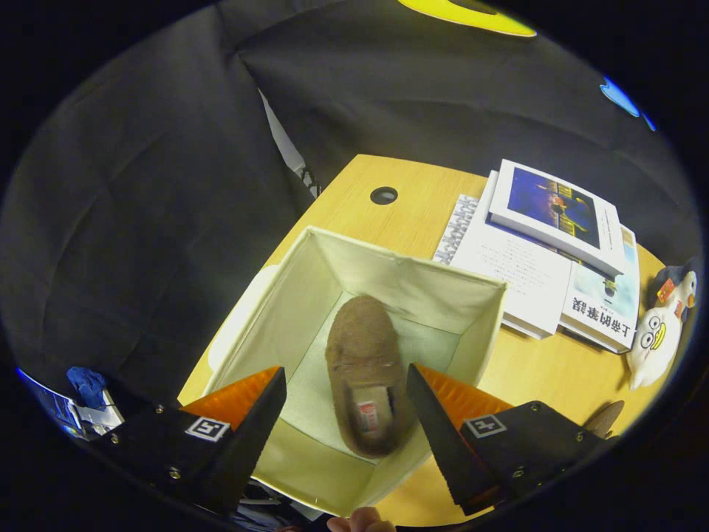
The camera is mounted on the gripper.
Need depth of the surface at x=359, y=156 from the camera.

60.7 cm

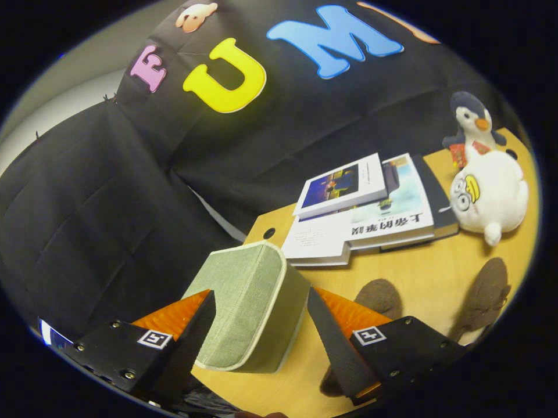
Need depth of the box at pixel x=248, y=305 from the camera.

24.8 cm

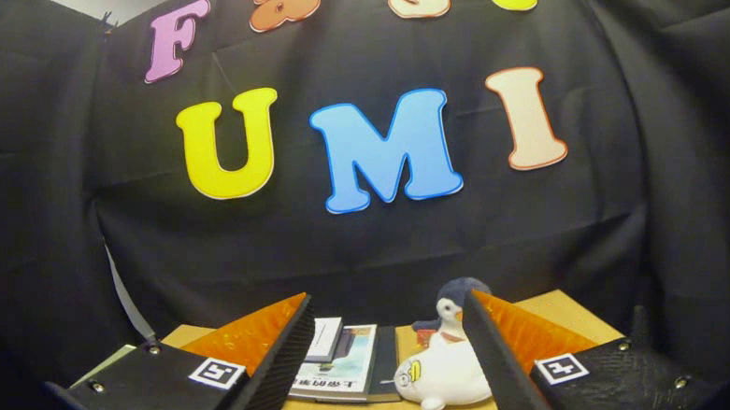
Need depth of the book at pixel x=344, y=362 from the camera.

49.8 cm

